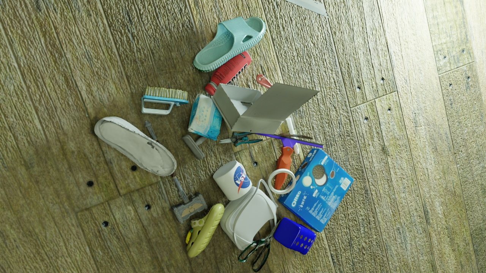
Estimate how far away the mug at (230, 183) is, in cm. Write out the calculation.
Opposite edges: (223, 165), (244, 194)
Physical size ≈ 11.6 cm
Size in pixels = √((244 − 223)² + (194 − 165)²) = 36 px
Focal length ≈ 350 px
Distance = focal length × physical size ÷ size in pixels = 350 × 11.6 ÷ 36 = 112.8 cm
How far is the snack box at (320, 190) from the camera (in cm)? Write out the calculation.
Opposite edges: (334, 161), (298, 217)
Physical size ≈ 23.9 cm
Size in pixels = √((334 − 298)² + (217 − 161)²) = 67 px
Distance = focal length × physical size ÷ size in pixels = 350 × 23.9 ÷ 67 = 124.9 cm
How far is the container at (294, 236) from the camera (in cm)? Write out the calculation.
Opposite edges: (277, 227), (312, 244)
Physical size ≈ 13.4 cm
Size in pixels = √((312 − 277)² + (244 − 227)²) = 39 px
Distance = focal length × physical size ÷ size in pixels = 350 × 13.4 ÷ 39 = 120.3 cm
